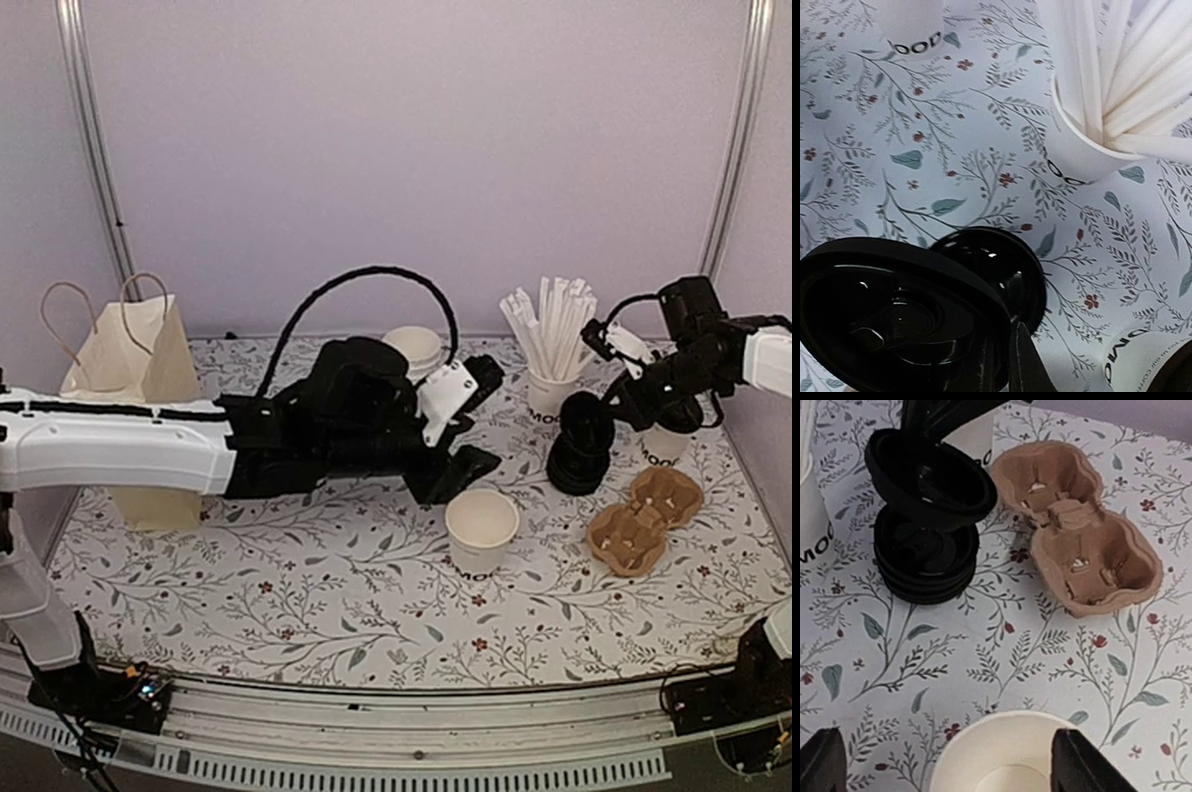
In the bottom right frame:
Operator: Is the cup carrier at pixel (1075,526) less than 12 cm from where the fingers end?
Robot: no
